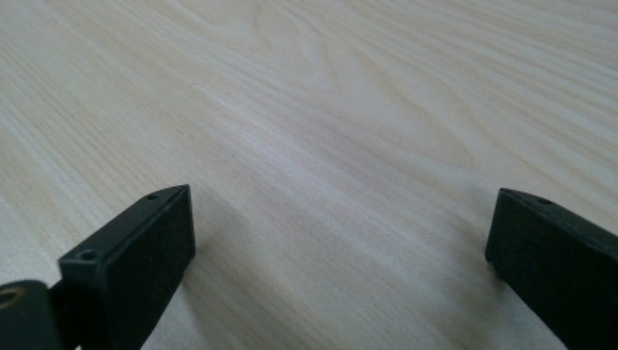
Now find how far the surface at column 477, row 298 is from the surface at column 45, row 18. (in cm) Roughly 21.7 cm in a straight line.
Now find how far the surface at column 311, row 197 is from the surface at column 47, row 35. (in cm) Roughly 14.8 cm in a straight line.
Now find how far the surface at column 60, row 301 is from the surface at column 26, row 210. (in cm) Roughly 7.8 cm in a straight line.
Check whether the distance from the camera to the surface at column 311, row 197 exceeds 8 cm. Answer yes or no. Yes
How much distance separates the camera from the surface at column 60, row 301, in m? 0.052 m.
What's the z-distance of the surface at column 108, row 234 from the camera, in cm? That's 6.0 cm.
